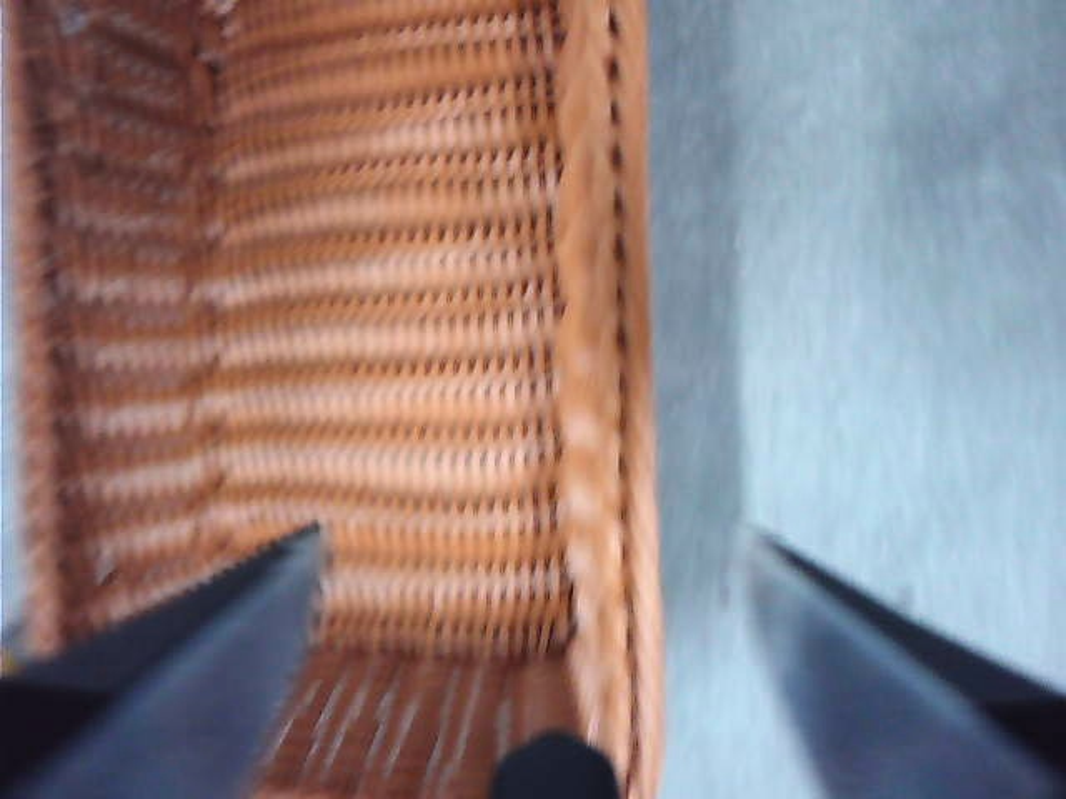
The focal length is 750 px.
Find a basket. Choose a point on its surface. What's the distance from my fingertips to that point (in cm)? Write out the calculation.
Where the fingertips would meet: pixel (545, 542), depth ≈ 13.4 cm
Basket: pixel (330, 262), depth ≈ 26.0 cm
Ahead = object depth − fingertip depth = 26.0 − 13.4 = 12.6 cm
Right of the fingertips ≈ -7.4 cm
Down from the fingertips ≈ -7.3 cm
Straight-line distance = √(ahead² + right² + down²) = √(12.6² + (-7.4)² + (-7.3)²) = 16.3 cm
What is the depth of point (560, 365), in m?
0.244
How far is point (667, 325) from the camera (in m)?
0.245
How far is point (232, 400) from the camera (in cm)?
27.0
